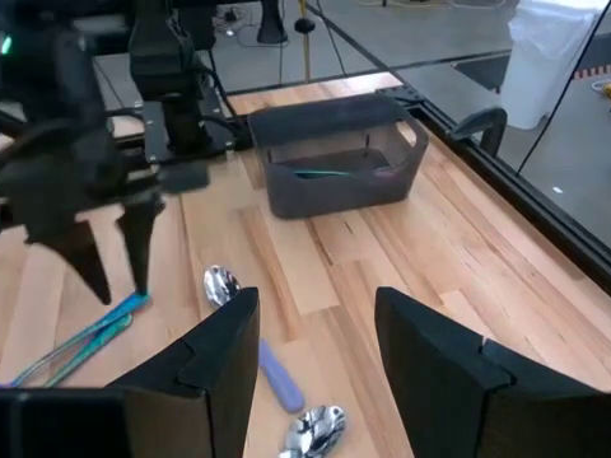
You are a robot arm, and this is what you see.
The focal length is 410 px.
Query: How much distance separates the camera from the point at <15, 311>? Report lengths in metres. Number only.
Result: 0.40
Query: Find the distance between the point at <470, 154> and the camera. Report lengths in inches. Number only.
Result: 23
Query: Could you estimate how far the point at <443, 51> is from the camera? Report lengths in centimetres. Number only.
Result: 303
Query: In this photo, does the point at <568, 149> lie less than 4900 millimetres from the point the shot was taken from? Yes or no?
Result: Yes.
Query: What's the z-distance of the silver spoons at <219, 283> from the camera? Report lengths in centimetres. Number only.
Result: 40
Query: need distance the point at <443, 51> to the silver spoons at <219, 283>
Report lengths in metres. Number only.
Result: 3.14
